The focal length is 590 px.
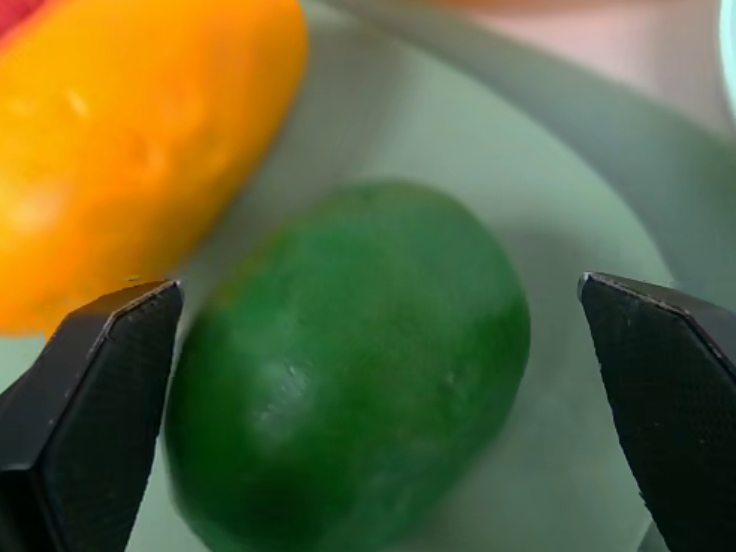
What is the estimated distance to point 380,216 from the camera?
0.094 m

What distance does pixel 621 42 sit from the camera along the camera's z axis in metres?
0.153

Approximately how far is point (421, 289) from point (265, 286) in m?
0.023

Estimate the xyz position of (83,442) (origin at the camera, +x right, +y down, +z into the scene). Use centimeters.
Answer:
(-3.1, 1.8, 6.2)

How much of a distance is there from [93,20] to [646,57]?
13.0cm

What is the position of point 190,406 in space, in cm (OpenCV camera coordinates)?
(-2.6, 1.9, 8.5)

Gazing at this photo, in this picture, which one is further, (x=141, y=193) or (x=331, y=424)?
(x=141, y=193)

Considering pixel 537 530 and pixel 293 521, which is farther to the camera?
pixel 537 530

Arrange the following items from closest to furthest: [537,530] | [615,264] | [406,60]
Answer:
[537,530]
[615,264]
[406,60]

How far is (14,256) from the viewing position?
10.6 cm

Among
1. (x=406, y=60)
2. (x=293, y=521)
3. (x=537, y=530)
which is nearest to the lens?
(x=293, y=521)

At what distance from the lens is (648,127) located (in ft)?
0.467

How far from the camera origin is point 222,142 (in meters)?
0.121

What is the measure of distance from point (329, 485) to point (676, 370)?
0.156 ft

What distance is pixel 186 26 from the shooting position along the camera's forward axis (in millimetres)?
118

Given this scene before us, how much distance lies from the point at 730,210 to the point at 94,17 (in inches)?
5.51

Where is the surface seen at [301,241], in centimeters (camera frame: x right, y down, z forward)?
(-1.1, -0.5, 9.2)

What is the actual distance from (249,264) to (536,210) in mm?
74

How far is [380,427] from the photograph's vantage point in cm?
8.4

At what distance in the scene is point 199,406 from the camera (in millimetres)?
84

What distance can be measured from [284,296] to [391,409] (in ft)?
0.072

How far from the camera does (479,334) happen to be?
9.4cm
